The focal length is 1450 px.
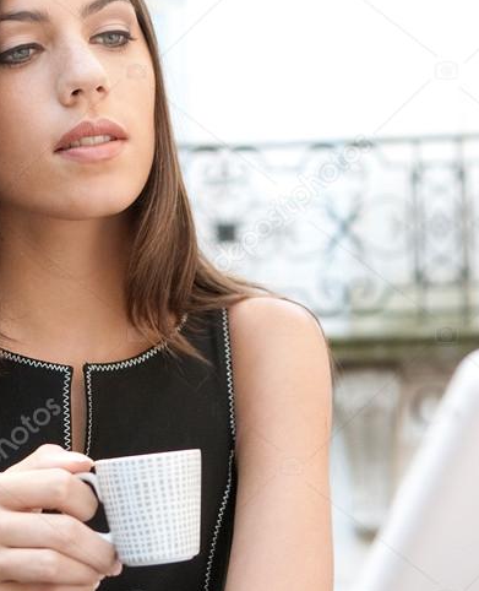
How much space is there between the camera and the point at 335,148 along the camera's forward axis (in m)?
7.43

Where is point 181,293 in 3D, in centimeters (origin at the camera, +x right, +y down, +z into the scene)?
(-7, 0, 173)

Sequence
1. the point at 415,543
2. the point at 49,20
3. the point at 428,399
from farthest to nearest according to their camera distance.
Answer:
the point at 428,399, the point at 49,20, the point at 415,543

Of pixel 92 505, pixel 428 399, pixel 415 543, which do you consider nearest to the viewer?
pixel 415 543

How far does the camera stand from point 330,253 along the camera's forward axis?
7420 mm

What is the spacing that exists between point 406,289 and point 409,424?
27.1 inches

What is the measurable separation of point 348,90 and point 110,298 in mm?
5937

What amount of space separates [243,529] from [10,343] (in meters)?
0.33

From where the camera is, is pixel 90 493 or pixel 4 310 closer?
pixel 90 493

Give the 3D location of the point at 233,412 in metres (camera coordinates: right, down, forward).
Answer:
(-0.01, 0.13, 1.67)

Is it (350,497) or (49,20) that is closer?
(49,20)

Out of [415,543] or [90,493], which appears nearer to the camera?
[415,543]

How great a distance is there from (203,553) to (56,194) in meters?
0.42

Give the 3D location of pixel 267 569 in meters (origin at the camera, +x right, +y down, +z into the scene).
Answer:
(0.03, 0.27, 1.45)

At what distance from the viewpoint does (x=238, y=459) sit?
1660 millimetres

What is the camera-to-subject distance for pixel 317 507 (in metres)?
1.52

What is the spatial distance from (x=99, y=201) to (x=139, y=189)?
0.19 ft

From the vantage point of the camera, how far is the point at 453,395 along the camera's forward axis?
1.93 feet

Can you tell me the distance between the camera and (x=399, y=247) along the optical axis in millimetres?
7391

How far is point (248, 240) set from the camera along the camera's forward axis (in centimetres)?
732

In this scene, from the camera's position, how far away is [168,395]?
5.38 ft

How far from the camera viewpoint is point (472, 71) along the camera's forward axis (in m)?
7.43

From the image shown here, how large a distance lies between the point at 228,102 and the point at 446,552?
6965 mm
